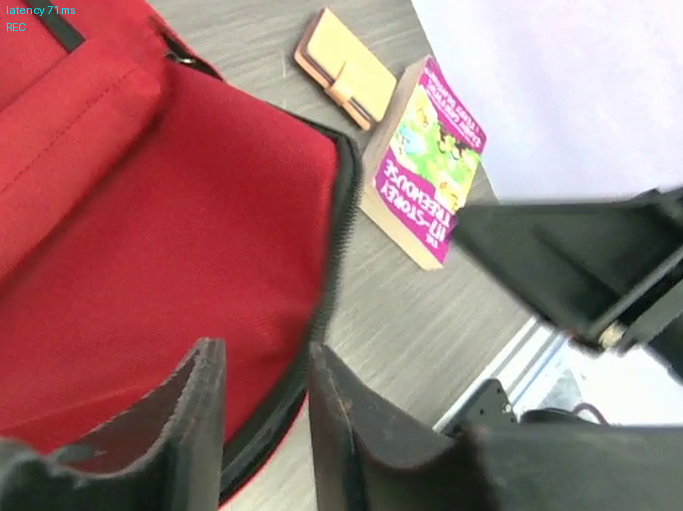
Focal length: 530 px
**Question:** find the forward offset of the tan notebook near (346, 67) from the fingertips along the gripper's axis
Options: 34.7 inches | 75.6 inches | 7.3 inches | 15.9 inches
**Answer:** 15.9 inches

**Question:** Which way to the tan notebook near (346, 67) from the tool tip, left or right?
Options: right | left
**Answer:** right

